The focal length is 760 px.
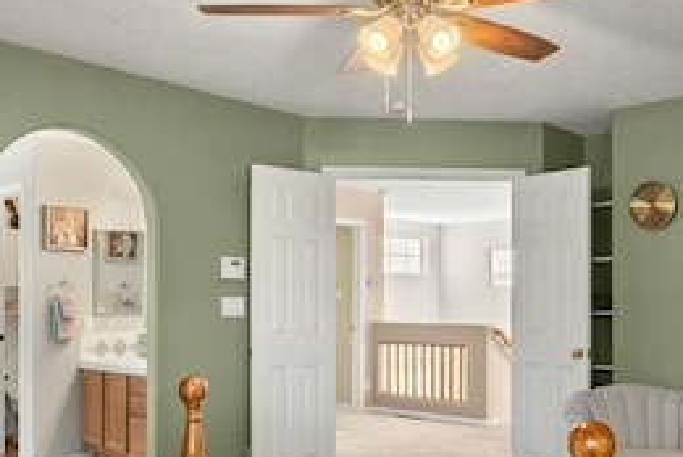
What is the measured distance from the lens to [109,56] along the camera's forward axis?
405 centimetres

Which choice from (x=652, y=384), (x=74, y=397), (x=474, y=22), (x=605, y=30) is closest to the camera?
(x=474, y=22)

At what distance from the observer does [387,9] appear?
8.00 feet

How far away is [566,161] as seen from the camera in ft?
17.6

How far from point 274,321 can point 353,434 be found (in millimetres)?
2892

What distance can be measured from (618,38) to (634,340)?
6.38ft

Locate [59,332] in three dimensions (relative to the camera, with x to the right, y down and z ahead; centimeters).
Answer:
(-204, 79, 574)

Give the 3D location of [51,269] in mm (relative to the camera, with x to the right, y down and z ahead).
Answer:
(-2096, 331, 5809)

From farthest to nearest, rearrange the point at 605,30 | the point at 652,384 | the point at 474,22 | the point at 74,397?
the point at 74,397, the point at 652,384, the point at 605,30, the point at 474,22

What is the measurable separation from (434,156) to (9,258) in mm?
3703

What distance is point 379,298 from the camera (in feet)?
30.9

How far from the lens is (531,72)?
4.00 meters

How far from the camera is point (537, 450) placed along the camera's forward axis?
466 cm

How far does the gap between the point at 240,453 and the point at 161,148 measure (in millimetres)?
1830

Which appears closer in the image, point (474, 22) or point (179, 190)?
point (474, 22)

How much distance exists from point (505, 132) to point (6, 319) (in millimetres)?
4281

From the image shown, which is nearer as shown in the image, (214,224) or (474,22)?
(474,22)

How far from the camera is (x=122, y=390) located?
535cm

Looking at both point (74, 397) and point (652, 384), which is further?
point (74, 397)

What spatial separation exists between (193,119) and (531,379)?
2.61 meters

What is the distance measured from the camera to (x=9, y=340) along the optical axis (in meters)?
6.48

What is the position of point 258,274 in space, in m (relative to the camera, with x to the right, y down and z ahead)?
(-0.48, 0.30, 4.64)

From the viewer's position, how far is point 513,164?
5.05 m
